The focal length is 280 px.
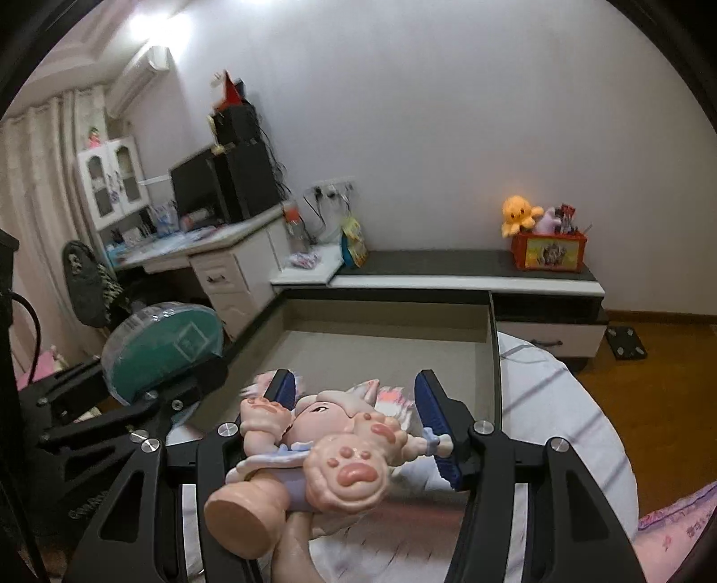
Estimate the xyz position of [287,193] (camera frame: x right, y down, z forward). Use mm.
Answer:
(-348, -605, 1363)

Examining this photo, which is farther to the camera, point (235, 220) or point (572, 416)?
point (235, 220)

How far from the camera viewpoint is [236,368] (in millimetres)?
291

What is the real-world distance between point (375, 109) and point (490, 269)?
0.858 meters

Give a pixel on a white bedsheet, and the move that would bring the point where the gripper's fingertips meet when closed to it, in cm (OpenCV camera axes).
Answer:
(560, 404), offset (19.4, 5.4, 6.3)

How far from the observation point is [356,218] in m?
1.331

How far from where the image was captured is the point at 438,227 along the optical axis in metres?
1.220

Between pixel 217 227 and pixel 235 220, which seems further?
pixel 217 227

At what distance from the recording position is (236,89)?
0.943 metres

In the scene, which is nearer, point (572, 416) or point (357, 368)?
point (572, 416)

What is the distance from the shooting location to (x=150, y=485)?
0.047 metres

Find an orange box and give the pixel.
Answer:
[549,254]

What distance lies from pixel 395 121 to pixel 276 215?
719 millimetres

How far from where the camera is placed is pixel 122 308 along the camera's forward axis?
132.4 centimetres

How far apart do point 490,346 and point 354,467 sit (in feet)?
0.722

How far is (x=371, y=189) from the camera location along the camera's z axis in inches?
48.23

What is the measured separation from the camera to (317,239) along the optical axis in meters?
1.455

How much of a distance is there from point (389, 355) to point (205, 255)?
1049mm

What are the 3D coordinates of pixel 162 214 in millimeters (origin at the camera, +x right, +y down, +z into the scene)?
(-1497, -733, 1722)

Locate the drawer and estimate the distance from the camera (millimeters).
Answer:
(386, 345), 319 millimeters

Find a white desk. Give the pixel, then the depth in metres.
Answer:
[215, 265], 1.070 metres
